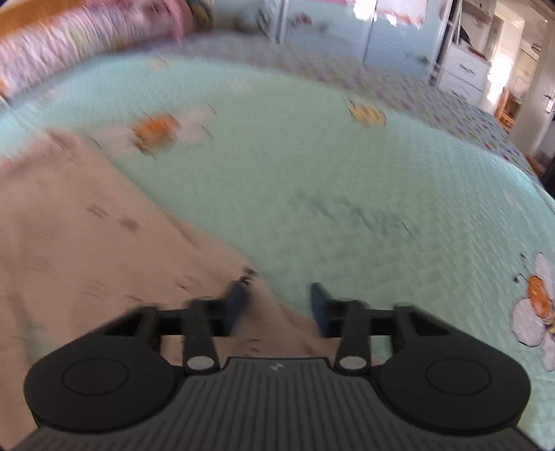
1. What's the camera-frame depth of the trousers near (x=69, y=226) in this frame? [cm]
15.7
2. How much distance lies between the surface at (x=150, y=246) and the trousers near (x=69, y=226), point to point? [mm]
83
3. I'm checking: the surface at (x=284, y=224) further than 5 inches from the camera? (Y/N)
Y
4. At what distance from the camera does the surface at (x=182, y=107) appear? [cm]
36.7
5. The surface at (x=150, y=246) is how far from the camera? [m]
0.157
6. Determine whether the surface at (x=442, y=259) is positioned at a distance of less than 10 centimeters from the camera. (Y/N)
N
